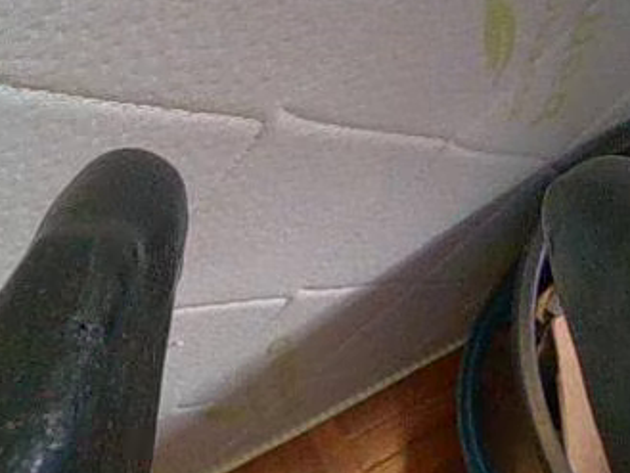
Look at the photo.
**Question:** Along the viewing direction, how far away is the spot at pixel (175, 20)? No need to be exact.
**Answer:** 18 centimetres

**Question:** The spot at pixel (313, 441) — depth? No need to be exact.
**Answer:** 61 centimetres

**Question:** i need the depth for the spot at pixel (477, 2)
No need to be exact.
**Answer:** 23 centimetres

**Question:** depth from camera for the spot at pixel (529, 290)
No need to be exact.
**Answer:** 39 centimetres

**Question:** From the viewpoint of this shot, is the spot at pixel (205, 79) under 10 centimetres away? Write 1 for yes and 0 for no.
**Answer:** 0

